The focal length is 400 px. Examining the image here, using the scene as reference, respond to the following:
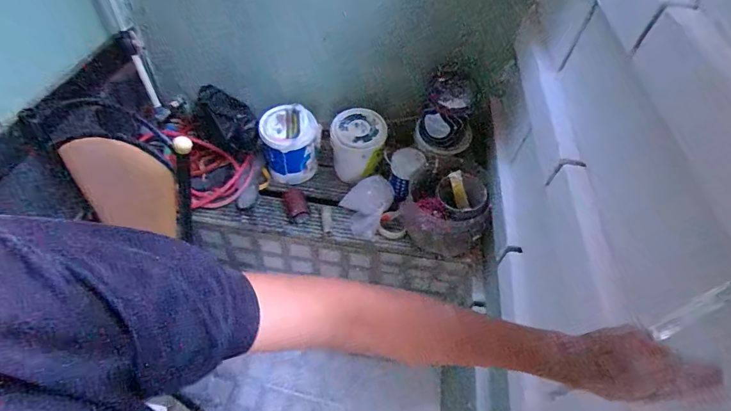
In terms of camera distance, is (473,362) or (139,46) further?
(139,46)

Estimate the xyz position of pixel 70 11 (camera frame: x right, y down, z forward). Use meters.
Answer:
(-0.809, -0.532, 1.086)

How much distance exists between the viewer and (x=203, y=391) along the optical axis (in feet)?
4.482

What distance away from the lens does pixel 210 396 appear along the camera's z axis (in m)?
1.359

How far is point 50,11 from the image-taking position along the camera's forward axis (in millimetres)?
1082

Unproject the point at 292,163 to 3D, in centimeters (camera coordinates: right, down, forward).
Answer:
(-23.0, -13.3, 125.0)

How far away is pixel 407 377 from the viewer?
1396mm

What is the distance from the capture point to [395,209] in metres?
1.239

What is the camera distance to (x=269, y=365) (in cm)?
141.7

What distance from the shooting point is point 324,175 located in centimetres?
133.0

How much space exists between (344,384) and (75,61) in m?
1.371

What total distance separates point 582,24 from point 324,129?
0.851 m

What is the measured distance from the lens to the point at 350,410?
4.477ft

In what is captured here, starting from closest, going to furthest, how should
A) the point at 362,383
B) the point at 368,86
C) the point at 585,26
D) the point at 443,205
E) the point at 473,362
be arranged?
the point at 473,362 < the point at 585,26 < the point at 443,205 < the point at 368,86 < the point at 362,383

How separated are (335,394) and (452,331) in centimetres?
111.9

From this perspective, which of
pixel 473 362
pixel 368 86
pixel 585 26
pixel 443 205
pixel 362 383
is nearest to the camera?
pixel 473 362

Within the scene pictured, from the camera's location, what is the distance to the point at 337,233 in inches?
47.87

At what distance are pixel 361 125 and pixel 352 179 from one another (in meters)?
0.178

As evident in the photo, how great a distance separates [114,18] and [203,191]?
52.9 centimetres

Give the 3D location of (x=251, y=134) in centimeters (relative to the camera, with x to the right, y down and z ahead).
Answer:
(-36.0, -22.4, 125.3)

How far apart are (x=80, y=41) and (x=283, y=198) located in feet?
2.446

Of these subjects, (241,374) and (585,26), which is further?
(241,374)

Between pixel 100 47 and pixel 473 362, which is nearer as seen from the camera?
pixel 473 362
